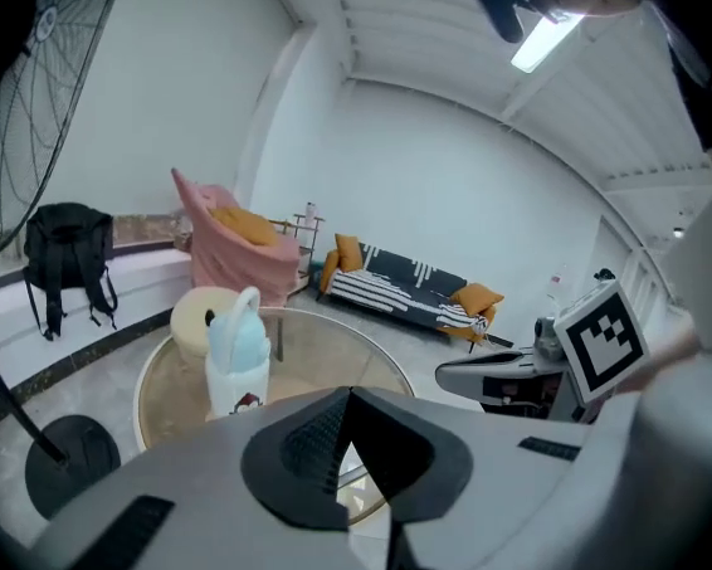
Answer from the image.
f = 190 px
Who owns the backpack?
Can't tell from the photo

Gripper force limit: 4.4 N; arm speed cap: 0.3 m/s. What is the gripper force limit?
The gripper force limit is 4.4 N.

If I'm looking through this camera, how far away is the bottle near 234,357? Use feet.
Roughly 0.5 feet.

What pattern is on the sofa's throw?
Black and white stripes

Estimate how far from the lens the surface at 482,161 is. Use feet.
Around 5.9 feet.

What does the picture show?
A wide-angle view from a gripper of a room with a round glass table, a pink-draped chair, a sofa with cushions and a black backpack on a ledge.

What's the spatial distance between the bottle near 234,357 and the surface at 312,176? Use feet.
~7.6 feet

